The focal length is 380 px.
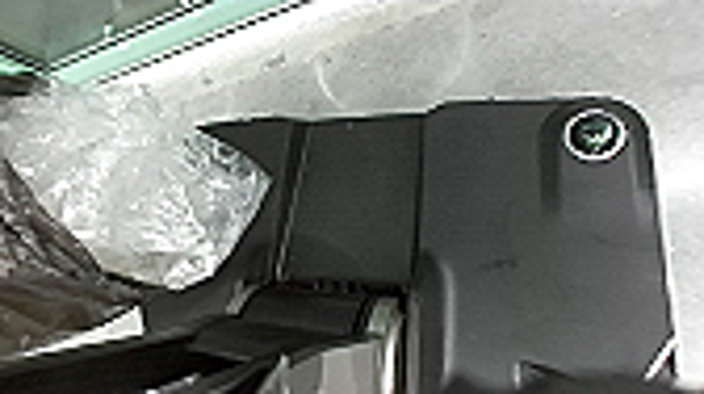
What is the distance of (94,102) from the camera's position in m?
0.331

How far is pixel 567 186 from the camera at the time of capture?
38.8 centimetres

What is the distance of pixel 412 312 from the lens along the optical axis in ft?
1.257

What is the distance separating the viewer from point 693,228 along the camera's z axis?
56.1cm

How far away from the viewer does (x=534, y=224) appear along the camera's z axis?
0.393m

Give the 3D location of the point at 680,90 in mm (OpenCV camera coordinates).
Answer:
(522, -170, 598)

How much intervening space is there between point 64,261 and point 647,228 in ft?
1.689

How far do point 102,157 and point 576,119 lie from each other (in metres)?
0.448

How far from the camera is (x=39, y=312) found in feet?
0.978

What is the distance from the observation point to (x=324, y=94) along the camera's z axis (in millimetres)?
818

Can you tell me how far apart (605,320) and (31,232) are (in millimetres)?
497

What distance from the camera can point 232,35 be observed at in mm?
927

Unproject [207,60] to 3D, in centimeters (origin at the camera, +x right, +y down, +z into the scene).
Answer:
(-35.9, -34.1, 94.5)

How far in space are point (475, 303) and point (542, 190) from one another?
13.8cm

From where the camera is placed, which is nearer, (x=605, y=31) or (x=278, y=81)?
(x=605, y=31)

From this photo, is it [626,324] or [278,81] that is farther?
[278,81]

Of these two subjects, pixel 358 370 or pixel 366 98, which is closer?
pixel 358 370
